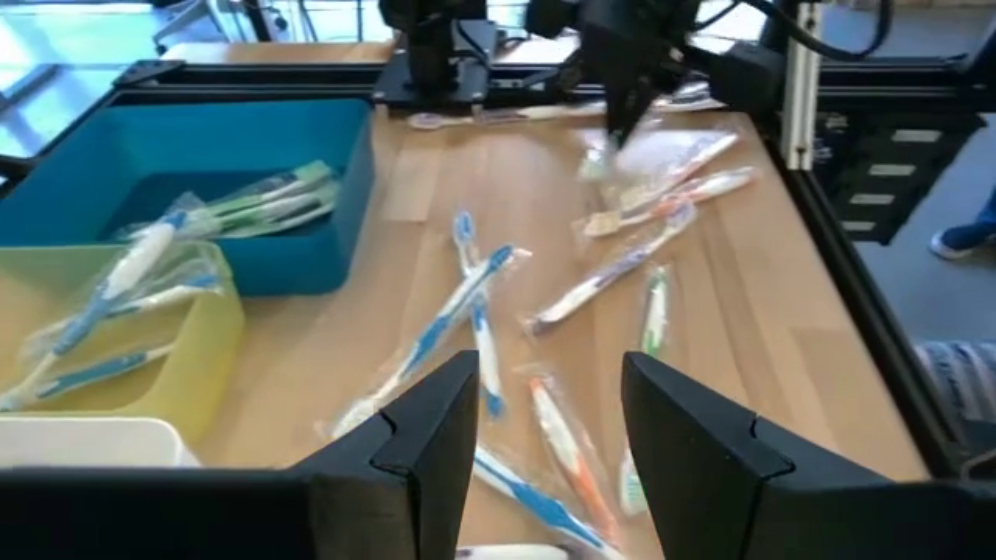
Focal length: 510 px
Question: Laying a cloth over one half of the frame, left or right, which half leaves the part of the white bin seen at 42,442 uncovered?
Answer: right

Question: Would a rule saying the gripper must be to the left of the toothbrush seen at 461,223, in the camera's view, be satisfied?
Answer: no

